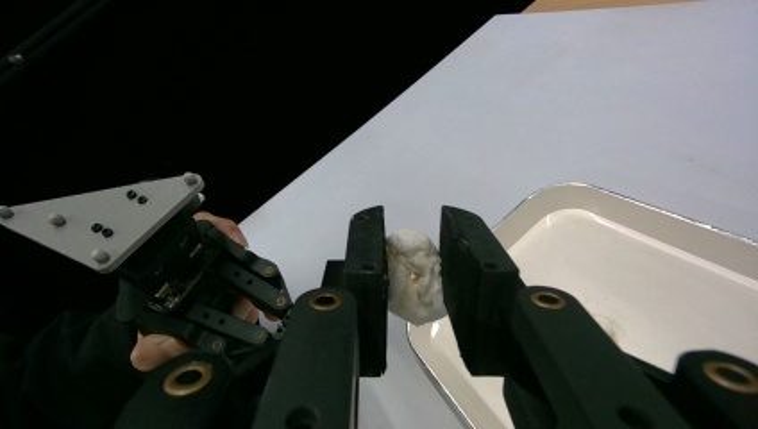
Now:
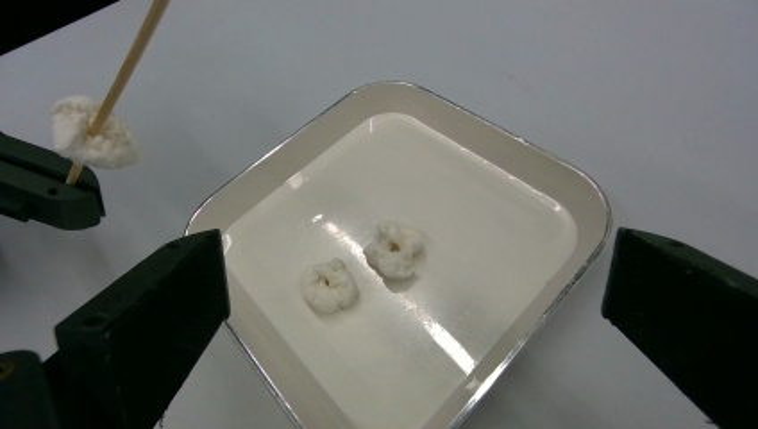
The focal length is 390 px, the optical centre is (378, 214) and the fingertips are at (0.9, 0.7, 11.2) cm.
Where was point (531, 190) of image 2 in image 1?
[731, 274]
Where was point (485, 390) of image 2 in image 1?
out of view
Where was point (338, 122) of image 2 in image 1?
[518, 223]
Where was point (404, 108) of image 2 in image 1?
[578, 204]
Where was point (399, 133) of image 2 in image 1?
[576, 225]
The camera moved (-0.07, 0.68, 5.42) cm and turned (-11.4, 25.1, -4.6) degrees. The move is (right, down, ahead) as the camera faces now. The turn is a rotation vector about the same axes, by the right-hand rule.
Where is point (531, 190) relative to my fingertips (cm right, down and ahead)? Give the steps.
In image 1: (731, 274)
Lens distortion: small
With the camera's turn undone = (731, 274) rotated by (11.4, -25.1, 4.6) degrees = (494, 206)
Parallax in x = 494 - 531 = -37 px
Pixels from centre = 494 - 378 = 116 px
Depth = (focal length * move right - pixels from centre * move ahead) / parallax = (390 * (-0.07) - 116 * 5.42) / (-37) = (-27.3 - 628.72) / (-37) = -656.02 / (-37) = 17.7 cm
Right of the camera = (x - centre x) * depth / focal length = (531 - 378) * 17.7 / 390 = 6.9 cm
Down from the camera = (y - centre y) * depth / focal length = (190 - 214) * 17.7 / 390 = -1.1 cm
Offset = (right, down, depth) - fingertips = (6.9, -1.1, 17.7) - (0.9, 0.7, 11.2) = (6.0, -1.8, 6.5) cm
Between the fingers? no
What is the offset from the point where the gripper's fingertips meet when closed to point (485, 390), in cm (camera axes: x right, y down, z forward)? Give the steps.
In image 1: out of view, so can't triangulate
Estimated depth ≈ 12.3 cm
Right of the camera = (x - centre x) * depth / focal length = (485 - 378) * 12.3 / 390 = 3.4 cm
Down from the camera = (y - centre y) * depth / focal length = (390 - 214) * 12.3 / 390 = 5.6 cm
Offset = (right, down, depth) - fingertips = (3.4, 5.6, 12.3) - (0.9, 0.7, 11.2) = (2.5, 4.9, 1.1) cm
Between the fingers? no
